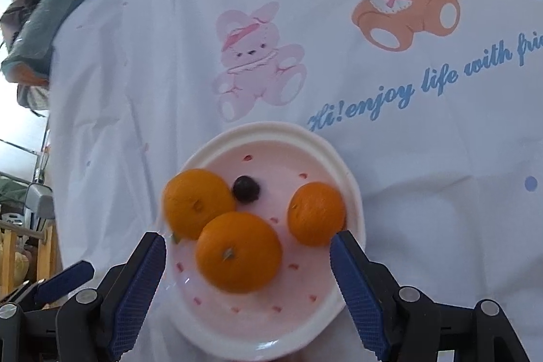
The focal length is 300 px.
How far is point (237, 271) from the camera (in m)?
0.19
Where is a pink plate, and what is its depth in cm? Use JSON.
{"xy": [268, 324], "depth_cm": 20.4}
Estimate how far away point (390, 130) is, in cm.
20.0
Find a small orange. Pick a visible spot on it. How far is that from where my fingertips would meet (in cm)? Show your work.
Where the fingertips would meet: at (249, 241), depth ≈ 12.9 cm
Small orange: at (239, 249), depth ≈ 19.1 cm
Ahead = object depth - fingertip depth = 19.1 - 12.9 = 6.2 cm
Right of the fingertips ≈ -0.6 cm
Down from the fingertips ≈ 2.3 cm
Distance = sqrt(ahead^2 + right^2 + down^2) = sqrt(6.2^2 + (-0.6)^2 + 2.3^2) = 6.6 cm
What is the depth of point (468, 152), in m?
0.16
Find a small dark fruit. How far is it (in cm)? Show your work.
Pixel: (244, 188)
Edge pixels: (235, 179), (256, 200)
Span in pixels = sqrt((256 - 235)^2 + (200 - 179)^2) = 30 px
True span ≈ 2.5 cm
Distance from the camera = focal length * true span / span in pixels = 300 * 2.5 / 30 = 25.0 cm
